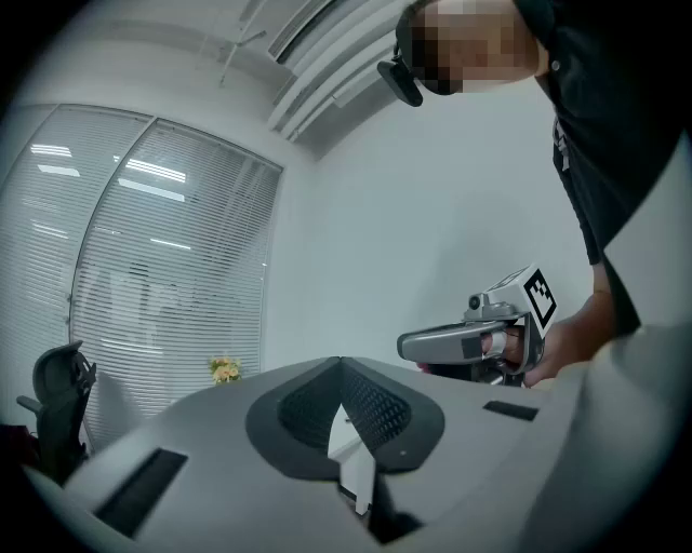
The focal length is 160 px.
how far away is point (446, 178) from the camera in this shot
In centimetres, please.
59.8 cm.

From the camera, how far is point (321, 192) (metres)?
1.201 m.

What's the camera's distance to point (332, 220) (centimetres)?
104.8 cm.

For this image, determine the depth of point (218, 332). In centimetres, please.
73.7 cm.

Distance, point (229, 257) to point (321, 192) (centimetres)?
82.5 cm.

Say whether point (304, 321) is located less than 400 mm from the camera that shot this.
No.

